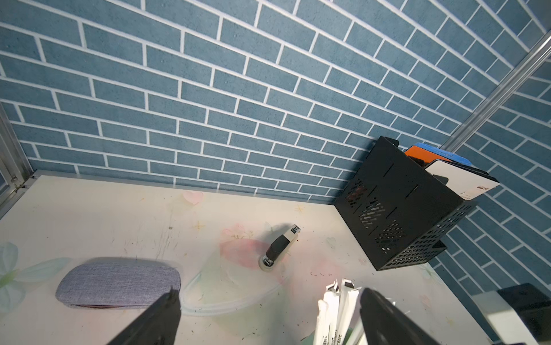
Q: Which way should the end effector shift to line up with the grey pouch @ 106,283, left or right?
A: left
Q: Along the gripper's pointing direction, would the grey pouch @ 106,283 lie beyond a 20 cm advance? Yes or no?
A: no
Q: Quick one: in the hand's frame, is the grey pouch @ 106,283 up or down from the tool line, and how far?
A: 17.2 cm down
